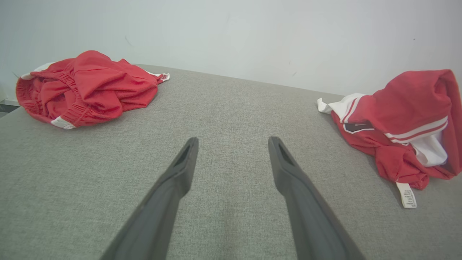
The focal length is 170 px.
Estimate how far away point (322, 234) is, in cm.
5.5
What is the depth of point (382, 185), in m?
0.224
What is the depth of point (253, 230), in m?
0.165
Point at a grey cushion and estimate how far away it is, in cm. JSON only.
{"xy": [81, 172], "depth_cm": 17.7}
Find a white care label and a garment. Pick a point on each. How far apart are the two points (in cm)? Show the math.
White care label: pixel (408, 199), depth: about 21.0 cm
Garment: pixel (409, 115), depth: about 22.0 cm
Gap in the image plane: about 11.0 cm
Depth gap = 22.0 - 21.0 = 1.0 cm
Distance = sqrt(gap in the image plane^2 + depth gap^2) = sqrt(11.0^2 + 1.0^2) = 11.0 cm
